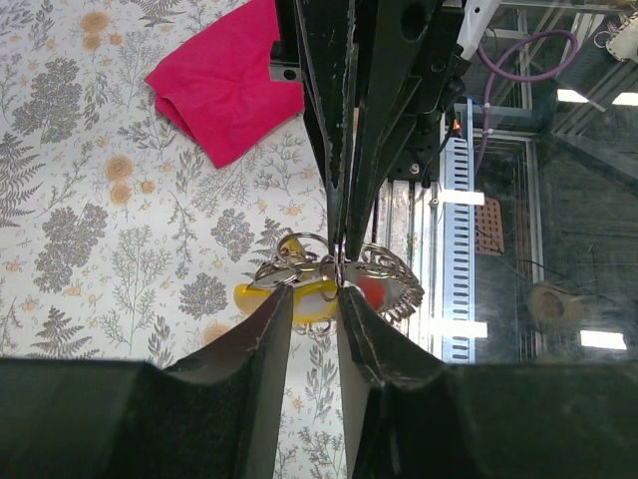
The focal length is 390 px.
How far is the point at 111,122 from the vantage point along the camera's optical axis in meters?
0.572

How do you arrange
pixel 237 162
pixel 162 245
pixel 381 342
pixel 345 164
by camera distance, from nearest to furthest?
pixel 381 342
pixel 345 164
pixel 162 245
pixel 237 162

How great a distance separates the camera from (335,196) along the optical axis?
0.443 feet

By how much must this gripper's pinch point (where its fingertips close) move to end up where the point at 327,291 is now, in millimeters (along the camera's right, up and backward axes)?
(6, -1, -12)

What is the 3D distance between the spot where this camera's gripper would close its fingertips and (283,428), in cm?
35.9

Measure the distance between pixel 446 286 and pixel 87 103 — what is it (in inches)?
23.13

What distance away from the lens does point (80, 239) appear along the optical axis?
520 mm

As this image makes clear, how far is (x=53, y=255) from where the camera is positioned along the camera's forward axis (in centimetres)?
51.4

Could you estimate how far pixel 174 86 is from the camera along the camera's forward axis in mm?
552

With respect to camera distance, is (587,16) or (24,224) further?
(587,16)

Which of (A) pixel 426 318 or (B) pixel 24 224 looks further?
(B) pixel 24 224

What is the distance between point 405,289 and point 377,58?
96 millimetres

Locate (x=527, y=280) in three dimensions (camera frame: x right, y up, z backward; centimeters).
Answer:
(26.5, -4.6, -49.5)

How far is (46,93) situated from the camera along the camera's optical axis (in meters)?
0.590

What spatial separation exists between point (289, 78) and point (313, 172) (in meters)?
0.364

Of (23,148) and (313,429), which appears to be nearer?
(313,429)

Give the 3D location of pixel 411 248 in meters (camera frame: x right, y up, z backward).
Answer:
(0.118, -0.006, -0.510)

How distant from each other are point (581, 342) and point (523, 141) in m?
0.284

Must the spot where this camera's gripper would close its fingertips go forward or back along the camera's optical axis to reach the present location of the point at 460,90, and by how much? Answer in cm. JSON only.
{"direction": "forward", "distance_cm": 28.8}

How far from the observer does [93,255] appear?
1.682 ft

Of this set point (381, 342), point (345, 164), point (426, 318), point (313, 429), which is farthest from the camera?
point (426, 318)

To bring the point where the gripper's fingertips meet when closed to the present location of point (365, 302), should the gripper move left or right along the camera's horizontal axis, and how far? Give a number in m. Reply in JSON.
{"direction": "right", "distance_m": 0.017}

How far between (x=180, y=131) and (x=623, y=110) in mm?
657

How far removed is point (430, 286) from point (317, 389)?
189 millimetres

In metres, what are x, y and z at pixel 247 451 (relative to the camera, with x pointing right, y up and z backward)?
(-0.013, -0.036, -0.068)

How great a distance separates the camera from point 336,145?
13.0 centimetres

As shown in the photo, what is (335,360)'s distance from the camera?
469mm
